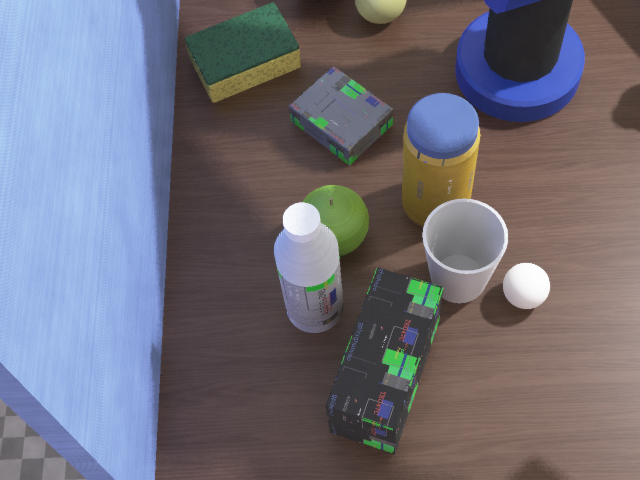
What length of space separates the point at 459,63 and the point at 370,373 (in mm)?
370

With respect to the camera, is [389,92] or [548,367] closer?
[548,367]

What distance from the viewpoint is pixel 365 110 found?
1013 millimetres

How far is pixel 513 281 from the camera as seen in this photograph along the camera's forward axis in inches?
35.69

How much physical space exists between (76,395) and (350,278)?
36.5 cm

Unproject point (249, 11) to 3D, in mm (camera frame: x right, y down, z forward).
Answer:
(-76, -247, 1071)

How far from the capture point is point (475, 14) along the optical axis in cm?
109.9

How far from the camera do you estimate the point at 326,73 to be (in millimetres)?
1037

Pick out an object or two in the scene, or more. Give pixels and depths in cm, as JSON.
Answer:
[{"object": "bottle", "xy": [309, 270], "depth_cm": 82.2}, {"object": "sponge", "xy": [243, 52], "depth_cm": 104.6}]

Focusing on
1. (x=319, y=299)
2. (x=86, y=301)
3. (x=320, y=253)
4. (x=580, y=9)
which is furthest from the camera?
(x=580, y=9)

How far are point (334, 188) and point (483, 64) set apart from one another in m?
0.221

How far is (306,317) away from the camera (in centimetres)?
90.3

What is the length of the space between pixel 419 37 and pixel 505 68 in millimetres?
128

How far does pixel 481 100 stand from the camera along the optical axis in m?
1.020

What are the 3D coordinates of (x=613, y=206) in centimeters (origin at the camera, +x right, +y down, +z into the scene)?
(29.0, -3.3, 97.9)

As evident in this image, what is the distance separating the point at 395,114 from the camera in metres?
1.044

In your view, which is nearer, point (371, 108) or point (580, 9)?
point (371, 108)

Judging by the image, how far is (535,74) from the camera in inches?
39.44
